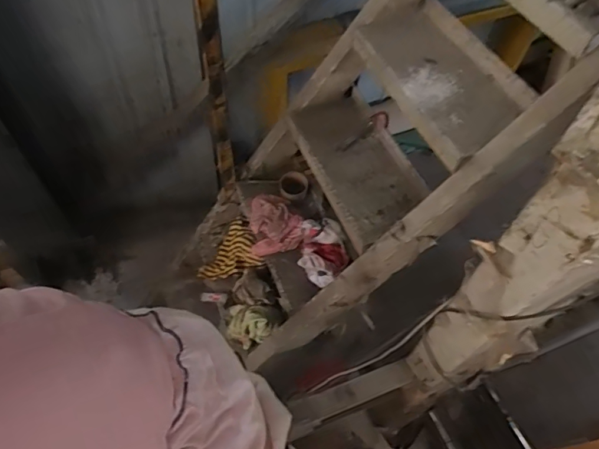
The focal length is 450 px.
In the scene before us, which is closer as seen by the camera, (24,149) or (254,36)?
(24,149)

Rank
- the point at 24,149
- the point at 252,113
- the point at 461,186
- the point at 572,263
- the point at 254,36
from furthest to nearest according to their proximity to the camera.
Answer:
the point at 252,113 > the point at 254,36 > the point at 24,149 > the point at 461,186 > the point at 572,263

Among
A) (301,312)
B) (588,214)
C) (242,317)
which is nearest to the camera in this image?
(588,214)

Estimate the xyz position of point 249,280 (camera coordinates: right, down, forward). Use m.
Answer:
(-0.153, 0.167, 1.340)

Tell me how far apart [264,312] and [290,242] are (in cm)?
22.0

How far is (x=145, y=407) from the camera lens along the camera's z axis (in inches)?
9.55

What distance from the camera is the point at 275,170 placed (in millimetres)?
1384

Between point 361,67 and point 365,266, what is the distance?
0.526 m

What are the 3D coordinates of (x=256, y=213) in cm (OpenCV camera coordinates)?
(-12.6, -3.3, 128.1)

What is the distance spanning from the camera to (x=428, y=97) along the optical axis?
3.151 feet

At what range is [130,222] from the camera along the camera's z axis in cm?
235.6

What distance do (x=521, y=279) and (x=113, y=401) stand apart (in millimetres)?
631

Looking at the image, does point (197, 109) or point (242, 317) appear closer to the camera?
point (242, 317)

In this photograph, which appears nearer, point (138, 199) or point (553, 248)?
point (553, 248)

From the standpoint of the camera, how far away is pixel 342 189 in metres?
1.069

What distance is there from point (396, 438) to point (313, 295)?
0.831m

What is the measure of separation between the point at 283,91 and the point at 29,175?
46.19 inches

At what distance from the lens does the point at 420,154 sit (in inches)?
108.93

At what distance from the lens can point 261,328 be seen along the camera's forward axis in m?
1.263

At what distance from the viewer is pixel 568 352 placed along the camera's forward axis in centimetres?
204.2

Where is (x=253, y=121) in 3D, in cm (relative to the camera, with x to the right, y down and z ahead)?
(-23.4, -52.6, 226.3)

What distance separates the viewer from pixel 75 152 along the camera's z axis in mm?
1499

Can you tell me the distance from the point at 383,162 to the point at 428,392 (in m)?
0.603
